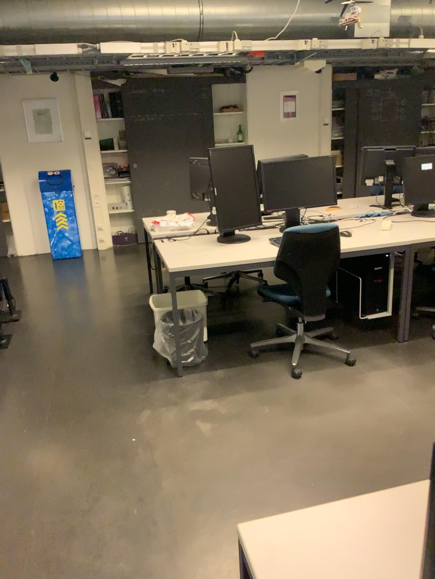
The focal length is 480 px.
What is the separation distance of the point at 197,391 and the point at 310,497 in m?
1.06

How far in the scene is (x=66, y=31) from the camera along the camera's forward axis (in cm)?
428

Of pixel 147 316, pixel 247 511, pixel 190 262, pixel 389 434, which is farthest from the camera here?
pixel 147 316

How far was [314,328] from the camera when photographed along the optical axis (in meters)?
3.65

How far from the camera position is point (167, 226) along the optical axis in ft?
12.7

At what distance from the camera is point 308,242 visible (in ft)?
9.36

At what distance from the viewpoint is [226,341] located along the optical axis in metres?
3.54

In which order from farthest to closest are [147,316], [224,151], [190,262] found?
[147,316] > [224,151] > [190,262]

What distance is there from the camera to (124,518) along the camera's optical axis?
6.45ft

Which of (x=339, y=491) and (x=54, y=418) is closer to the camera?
(x=339, y=491)

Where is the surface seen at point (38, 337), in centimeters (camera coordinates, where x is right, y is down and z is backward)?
(-139, 42, -377)

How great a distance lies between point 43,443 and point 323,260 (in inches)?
73.5

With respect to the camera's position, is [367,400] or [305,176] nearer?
[367,400]

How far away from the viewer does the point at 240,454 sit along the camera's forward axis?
7.57 feet

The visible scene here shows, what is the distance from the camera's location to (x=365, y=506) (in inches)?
39.8

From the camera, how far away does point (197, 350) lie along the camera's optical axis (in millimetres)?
3211

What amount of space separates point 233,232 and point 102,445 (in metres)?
1.74

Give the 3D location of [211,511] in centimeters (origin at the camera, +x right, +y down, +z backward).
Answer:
(-2, 93, -197)

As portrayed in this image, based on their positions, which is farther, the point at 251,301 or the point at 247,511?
the point at 251,301

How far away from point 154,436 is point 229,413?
1.41 feet

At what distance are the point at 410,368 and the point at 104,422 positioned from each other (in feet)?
6.17

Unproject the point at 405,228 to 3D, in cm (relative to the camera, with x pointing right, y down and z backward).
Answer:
(137, -40, -351)

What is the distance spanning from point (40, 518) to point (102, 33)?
407 centimetres
